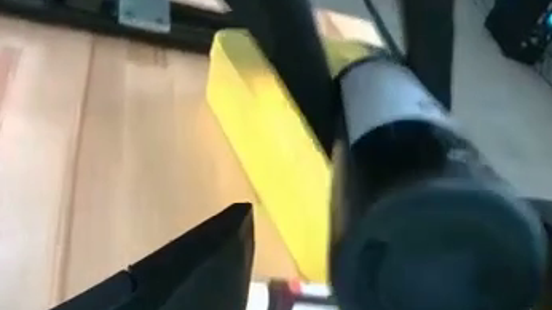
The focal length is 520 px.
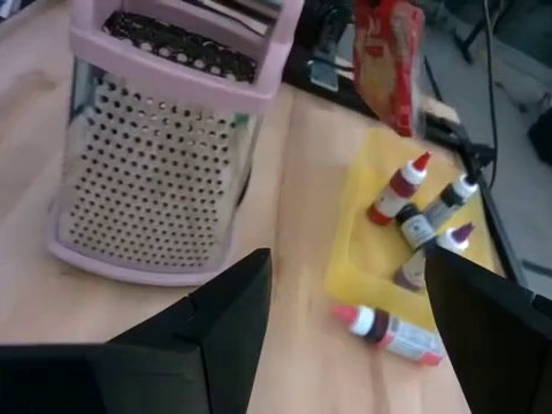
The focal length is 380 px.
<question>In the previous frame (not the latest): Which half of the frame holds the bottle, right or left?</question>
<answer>Right</answer>
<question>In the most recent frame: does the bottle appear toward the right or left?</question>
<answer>Right</answer>
